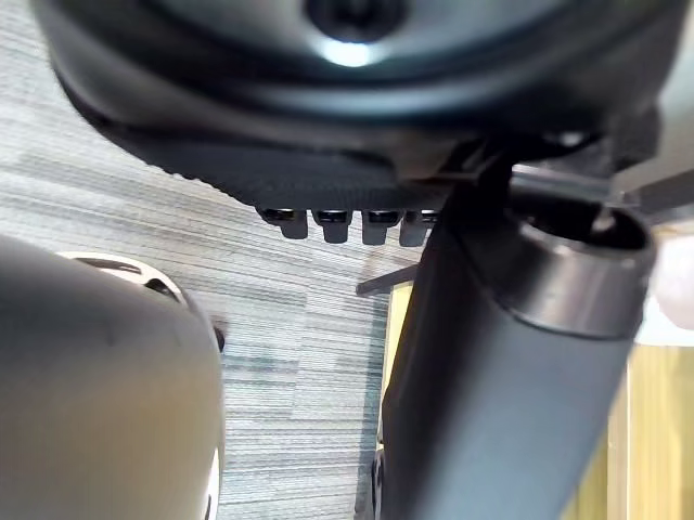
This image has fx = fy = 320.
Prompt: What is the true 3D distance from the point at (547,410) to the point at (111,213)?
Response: 61.2 centimetres

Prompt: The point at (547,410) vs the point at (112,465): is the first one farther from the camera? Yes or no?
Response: no

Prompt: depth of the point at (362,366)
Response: 62.2 centimetres

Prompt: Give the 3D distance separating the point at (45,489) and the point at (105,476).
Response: 2.0 centimetres

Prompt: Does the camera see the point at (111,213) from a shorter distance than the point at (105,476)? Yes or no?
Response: no

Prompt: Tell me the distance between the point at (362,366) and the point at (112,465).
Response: 53.5 centimetres

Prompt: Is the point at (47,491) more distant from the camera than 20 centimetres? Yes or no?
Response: no

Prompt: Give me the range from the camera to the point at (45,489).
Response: 8.5 centimetres

